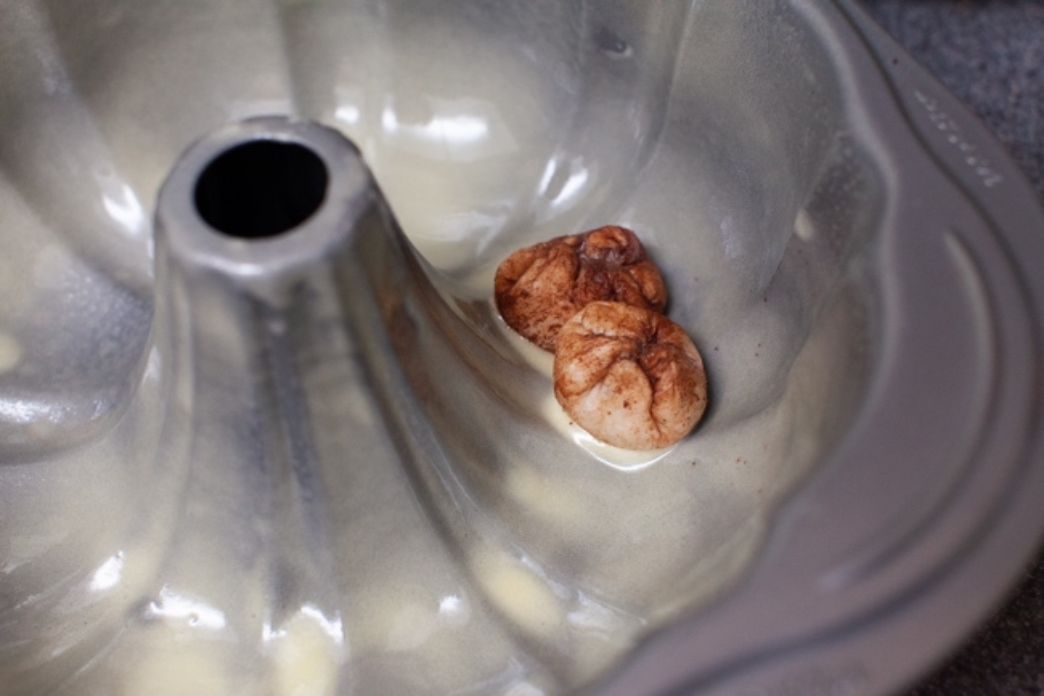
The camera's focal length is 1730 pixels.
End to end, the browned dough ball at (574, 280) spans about 3.8 cm.
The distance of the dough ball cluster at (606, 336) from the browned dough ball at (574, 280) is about 2.2 cm.
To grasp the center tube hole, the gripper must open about 2.7 cm.
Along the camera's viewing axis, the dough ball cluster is 39.6 cm out.
